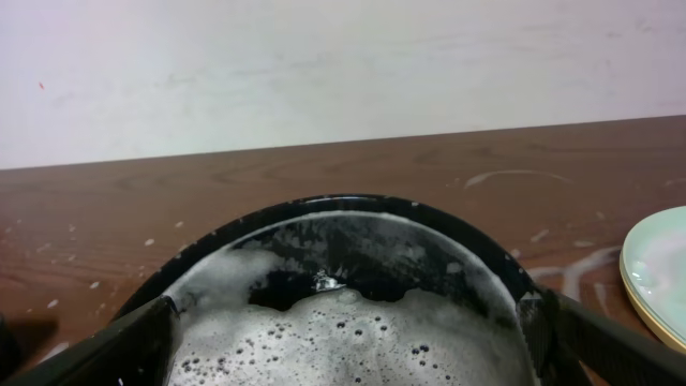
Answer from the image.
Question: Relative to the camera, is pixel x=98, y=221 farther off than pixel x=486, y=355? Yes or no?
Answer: yes

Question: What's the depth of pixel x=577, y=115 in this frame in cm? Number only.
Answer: 56.0

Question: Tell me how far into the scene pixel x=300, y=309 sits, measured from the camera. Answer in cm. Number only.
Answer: 31.4

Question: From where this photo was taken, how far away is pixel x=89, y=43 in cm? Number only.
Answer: 60.2

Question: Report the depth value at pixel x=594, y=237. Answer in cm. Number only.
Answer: 33.9

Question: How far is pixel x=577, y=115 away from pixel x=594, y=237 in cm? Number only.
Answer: 31.0

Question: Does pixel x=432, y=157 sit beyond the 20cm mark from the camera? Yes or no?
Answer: yes

